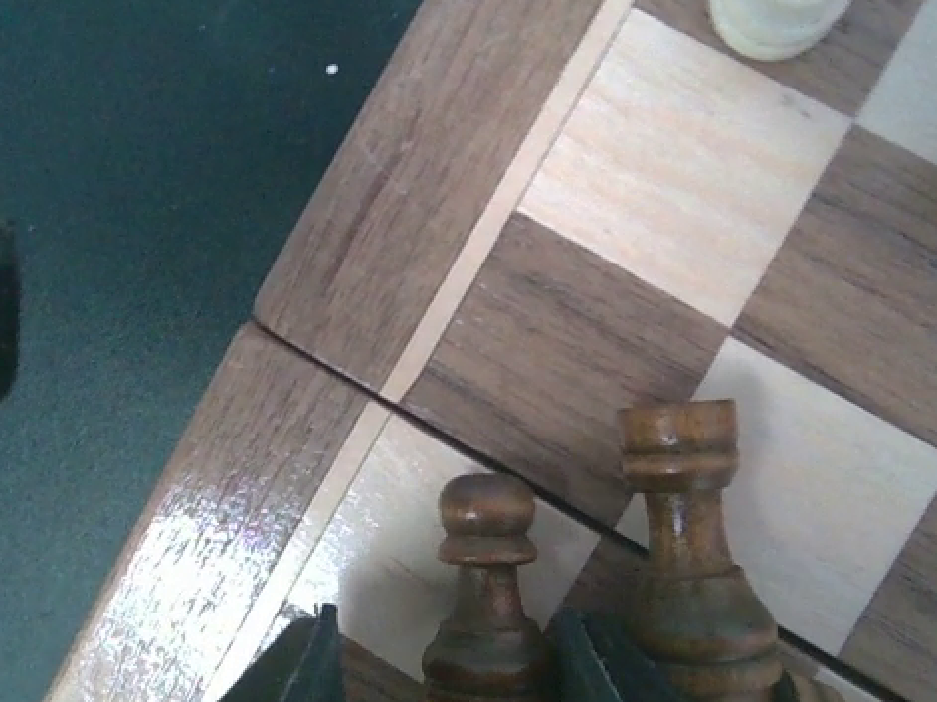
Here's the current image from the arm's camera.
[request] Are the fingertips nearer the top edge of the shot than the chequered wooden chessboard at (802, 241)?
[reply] No.
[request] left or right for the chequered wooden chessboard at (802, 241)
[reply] From what I can see, right.
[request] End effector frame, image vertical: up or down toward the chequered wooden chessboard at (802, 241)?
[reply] Up, in the camera frame.
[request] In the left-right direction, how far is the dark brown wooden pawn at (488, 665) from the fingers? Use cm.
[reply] Best guess: 0.4 centimetres to the right.
